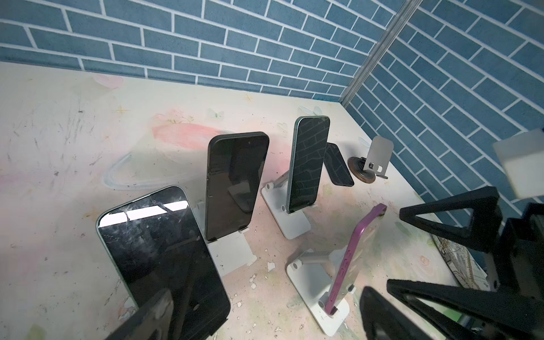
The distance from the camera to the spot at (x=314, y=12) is 54 cm.
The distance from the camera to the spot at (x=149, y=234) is 16 cm.
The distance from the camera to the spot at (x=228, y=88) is 57 cm.
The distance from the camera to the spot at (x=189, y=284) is 18 cm.
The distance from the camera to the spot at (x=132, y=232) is 16 cm.
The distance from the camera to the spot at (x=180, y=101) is 46 cm.
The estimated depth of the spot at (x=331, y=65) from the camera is 71 cm.
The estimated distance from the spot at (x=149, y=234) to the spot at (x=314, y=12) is 67 cm.
